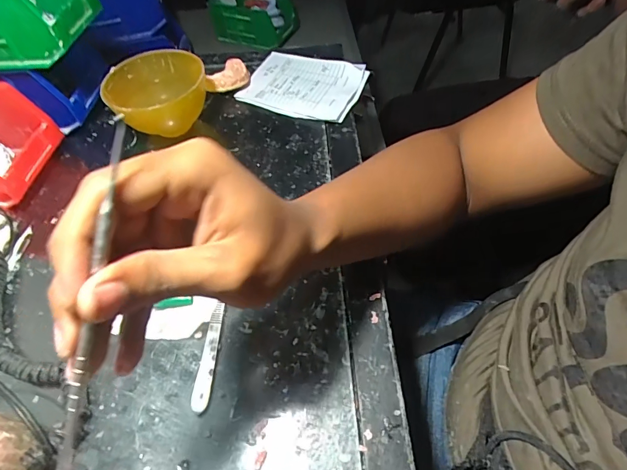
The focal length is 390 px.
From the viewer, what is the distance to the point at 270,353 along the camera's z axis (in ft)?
1.016

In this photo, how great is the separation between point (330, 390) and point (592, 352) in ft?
0.588

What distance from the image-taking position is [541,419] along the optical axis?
283 mm

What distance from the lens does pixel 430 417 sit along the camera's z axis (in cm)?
41.7

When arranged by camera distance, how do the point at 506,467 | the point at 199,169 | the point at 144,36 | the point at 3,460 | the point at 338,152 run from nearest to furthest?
the point at 199,169
the point at 3,460
the point at 506,467
the point at 338,152
the point at 144,36

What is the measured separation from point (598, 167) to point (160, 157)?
30.5 centimetres

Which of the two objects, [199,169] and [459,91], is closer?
[199,169]

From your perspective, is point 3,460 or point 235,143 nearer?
point 3,460

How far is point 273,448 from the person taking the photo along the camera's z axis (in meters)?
0.270

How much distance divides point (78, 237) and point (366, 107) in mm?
637

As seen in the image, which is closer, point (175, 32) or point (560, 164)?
point (560, 164)

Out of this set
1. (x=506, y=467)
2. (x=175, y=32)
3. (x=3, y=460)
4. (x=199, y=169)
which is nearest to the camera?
(x=199, y=169)

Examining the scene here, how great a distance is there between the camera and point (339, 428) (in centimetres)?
27.6

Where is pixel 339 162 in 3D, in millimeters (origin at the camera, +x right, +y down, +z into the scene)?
(28, -80, 431)

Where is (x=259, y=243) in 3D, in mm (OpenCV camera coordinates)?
(-25, 4, 185)

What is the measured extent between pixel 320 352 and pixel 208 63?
1.468 ft

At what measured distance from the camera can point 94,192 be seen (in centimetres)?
15.2

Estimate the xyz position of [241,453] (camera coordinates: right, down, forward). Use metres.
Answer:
(-0.050, 0.151, 0.270)

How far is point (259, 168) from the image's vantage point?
0.429 metres

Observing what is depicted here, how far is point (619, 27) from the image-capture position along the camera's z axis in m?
0.269

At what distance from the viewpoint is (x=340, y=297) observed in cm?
33.4

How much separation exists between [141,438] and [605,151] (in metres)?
0.390

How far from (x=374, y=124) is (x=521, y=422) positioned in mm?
536
